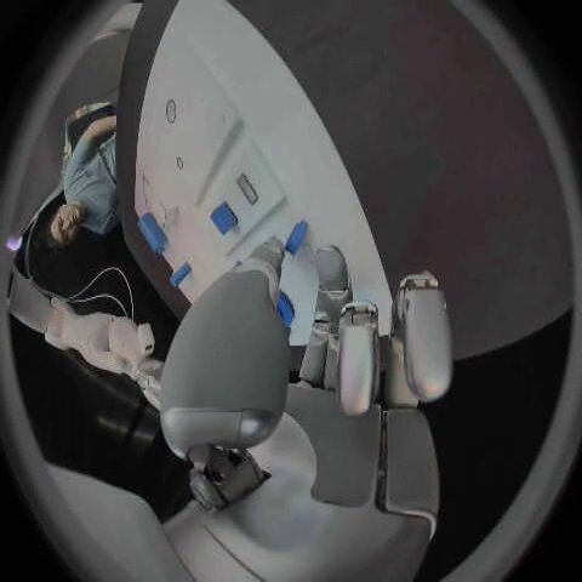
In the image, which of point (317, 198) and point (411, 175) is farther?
point (317, 198)

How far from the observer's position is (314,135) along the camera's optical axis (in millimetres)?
99

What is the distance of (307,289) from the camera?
7.49 inches

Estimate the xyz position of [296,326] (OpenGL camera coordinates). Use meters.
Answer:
(0.006, -0.041, -0.240)

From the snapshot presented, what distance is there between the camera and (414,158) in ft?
0.268

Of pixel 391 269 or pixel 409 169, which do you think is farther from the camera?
pixel 391 269

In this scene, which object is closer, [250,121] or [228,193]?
[250,121]

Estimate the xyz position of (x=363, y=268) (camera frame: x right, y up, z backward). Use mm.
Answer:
(66, 17, -146)

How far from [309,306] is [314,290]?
0.023 m

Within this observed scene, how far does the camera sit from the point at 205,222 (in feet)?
0.627

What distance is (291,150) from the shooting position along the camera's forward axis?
0.364ft

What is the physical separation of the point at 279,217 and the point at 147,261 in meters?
0.530

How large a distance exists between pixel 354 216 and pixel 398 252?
0.047 meters

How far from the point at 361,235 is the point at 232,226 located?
0.125 meters

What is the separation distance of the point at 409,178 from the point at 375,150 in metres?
0.030

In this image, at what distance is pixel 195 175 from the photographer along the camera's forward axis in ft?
0.482

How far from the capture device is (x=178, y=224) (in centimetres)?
22.1

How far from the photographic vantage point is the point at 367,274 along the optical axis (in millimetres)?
147

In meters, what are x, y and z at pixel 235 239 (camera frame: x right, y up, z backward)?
(-0.065, 0.048, -0.181)

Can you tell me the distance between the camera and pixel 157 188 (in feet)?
0.599

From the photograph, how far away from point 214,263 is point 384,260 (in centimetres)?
22.7
